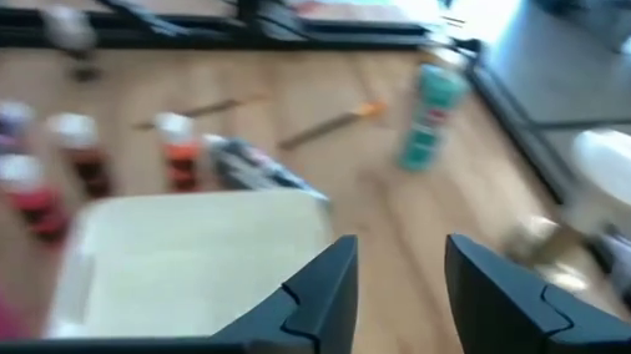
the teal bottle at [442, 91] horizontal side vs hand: Right
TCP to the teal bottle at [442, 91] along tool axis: 36.8 centimeters
